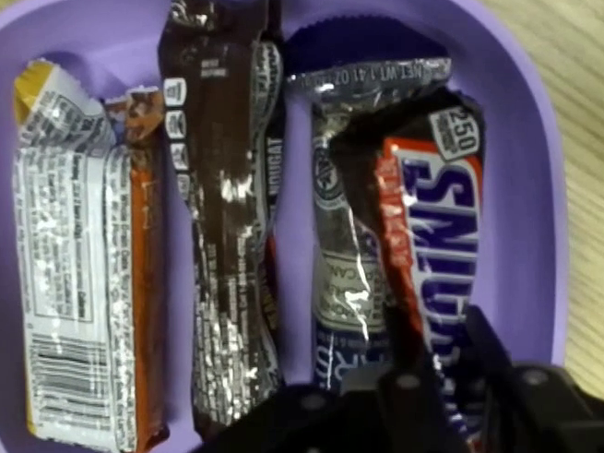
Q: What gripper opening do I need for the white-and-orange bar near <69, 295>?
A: 4.2 centimetres
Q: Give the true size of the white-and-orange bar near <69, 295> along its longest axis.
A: 11.3 centimetres
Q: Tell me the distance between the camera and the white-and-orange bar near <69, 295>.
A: 20.2 centimetres
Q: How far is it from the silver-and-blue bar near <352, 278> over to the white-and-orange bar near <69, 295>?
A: 8.5 centimetres
